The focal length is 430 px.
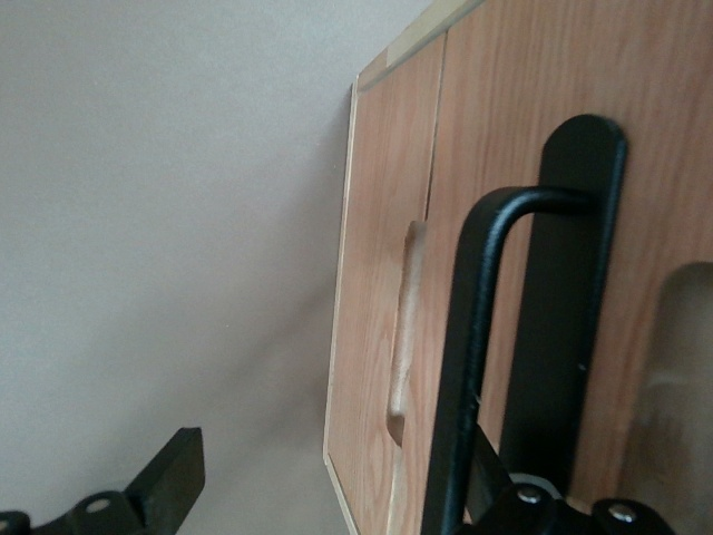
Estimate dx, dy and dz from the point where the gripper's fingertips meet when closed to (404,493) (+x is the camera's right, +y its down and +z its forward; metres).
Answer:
(0.035, 0.060, 0.056)

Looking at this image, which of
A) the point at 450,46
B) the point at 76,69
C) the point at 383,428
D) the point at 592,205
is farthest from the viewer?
the point at 76,69

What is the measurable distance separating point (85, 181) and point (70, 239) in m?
0.043

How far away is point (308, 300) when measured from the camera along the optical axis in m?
0.361

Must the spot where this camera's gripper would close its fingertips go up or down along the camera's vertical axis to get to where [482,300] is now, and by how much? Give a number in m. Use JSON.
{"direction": "up", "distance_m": 0.046}

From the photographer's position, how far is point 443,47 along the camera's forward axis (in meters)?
0.199

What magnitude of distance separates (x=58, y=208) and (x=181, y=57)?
13.9 centimetres

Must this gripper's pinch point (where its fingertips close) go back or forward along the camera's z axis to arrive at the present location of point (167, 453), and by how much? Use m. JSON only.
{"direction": "back", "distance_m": 0.036}

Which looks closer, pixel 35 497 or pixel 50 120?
pixel 50 120

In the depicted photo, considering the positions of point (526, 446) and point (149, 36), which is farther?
point (149, 36)

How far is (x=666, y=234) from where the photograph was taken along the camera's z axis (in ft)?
0.323

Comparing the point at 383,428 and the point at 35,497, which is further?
the point at 35,497

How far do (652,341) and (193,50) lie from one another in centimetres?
33.2

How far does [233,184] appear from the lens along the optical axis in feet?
1.084

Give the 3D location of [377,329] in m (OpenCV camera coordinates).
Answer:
(0.011, 0.034, 0.268)

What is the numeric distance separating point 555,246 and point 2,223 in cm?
35.0

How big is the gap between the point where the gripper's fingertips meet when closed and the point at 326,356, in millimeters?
213

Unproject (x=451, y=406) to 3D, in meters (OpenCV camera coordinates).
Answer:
(0.025, 0.036, 0.116)

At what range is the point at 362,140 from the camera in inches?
12.32

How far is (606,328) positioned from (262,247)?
274 millimetres

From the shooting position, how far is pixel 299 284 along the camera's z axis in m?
0.357

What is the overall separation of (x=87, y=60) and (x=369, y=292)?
25.0cm

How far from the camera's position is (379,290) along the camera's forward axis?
267 mm

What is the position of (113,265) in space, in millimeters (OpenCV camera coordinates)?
(-183, -6, 319)

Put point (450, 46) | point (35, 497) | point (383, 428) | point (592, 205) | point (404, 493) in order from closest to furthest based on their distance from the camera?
point (592, 205) < point (450, 46) < point (404, 493) < point (383, 428) < point (35, 497)

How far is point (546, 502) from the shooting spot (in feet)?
0.325

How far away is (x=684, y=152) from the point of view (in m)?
0.095
